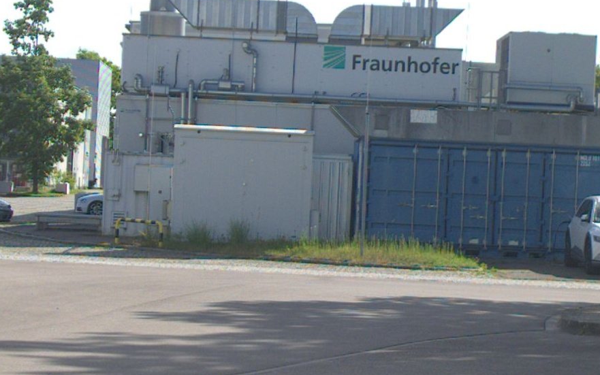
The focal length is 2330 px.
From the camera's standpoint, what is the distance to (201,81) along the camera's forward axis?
5882 cm

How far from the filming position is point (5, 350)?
786 inches

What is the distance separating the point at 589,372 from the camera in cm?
1976

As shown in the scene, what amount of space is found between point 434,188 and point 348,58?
7.36 meters

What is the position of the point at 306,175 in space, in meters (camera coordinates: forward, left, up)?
(51.83, -0.14, 0.26)

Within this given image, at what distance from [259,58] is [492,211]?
9.06 m

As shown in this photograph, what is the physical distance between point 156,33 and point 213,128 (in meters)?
7.54

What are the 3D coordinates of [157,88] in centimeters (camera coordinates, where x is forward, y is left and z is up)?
(5876, 358, 248)

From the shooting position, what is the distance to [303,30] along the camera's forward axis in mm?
64832

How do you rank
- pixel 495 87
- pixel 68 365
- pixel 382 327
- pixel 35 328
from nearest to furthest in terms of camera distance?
1. pixel 68 365
2. pixel 35 328
3. pixel 382 327
4. pixel 495 87

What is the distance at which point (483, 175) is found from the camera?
5252 cm

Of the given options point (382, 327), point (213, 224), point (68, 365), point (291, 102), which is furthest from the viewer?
point (291, 102)

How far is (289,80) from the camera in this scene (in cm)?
5880

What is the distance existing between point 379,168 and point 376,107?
2.75m

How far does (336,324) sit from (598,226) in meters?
25.2

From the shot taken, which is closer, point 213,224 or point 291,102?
point 213,224

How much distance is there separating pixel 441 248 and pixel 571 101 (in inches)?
450

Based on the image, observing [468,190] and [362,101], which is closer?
[468,190]

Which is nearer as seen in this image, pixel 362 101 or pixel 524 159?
pixel 524 159

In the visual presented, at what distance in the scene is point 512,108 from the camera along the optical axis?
52.5 m

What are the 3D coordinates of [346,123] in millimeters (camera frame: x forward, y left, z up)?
(58370, -1171, 1595)

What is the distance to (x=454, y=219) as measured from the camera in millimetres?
52510

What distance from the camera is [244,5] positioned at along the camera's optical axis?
193 ft
